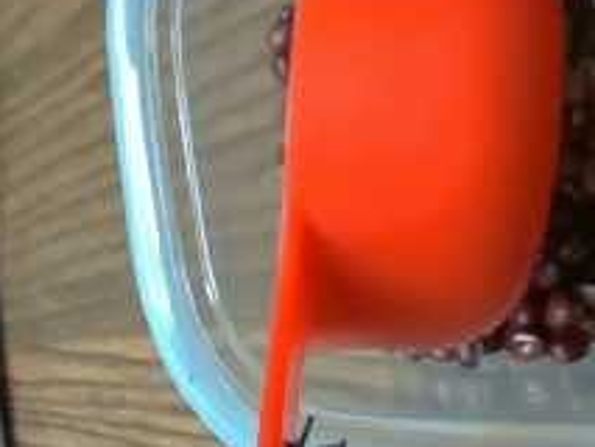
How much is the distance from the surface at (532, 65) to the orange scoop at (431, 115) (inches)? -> 0.5
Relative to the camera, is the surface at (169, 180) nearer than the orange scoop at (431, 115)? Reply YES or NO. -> NO
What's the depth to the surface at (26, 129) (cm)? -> 32.2
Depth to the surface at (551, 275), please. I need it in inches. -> 6.3
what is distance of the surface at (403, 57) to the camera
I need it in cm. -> 9.1
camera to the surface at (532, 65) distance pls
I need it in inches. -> 3.7
